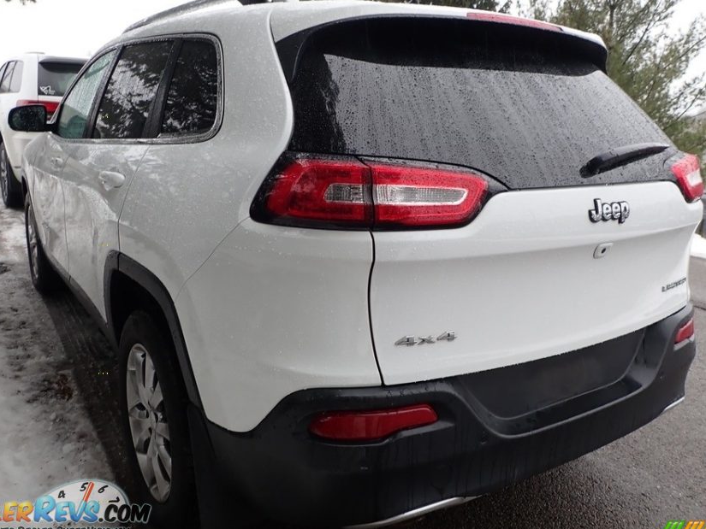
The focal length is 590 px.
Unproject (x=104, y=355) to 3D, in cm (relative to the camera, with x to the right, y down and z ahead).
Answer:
(-155, 57, 369)

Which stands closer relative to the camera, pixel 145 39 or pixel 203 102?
pixel 203 102

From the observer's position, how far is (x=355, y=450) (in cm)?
151

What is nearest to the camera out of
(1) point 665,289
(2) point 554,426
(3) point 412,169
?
(3) point 412,169

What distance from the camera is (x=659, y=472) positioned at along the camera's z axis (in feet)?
9.10

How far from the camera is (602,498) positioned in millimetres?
2557

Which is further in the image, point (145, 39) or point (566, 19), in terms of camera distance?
point (566, 19)

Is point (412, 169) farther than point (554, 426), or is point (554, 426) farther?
point (554, 426)

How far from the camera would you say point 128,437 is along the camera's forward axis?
240cm

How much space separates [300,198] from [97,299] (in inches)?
67.7

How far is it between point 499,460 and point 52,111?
707 centimetres

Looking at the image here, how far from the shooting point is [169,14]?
10.0 feet

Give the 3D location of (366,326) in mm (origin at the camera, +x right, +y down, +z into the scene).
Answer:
(34, 156, 1510)

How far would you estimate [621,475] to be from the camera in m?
2.72

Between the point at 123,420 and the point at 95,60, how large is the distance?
2.12 metres

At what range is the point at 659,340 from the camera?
2.12 metres

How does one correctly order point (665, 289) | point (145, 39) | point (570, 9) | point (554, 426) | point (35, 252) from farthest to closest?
point (570, 9) → point (35, 252) → point (145, 39) → point (665, 289) → point (554, 426)

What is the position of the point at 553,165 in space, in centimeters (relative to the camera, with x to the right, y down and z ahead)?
(60, -30, 179)

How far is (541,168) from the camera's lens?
1.75 metres

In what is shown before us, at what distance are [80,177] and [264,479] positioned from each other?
1.99 meters

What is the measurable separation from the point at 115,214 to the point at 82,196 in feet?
2.03

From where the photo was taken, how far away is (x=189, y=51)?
7.30 feet

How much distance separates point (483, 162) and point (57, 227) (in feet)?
9.39
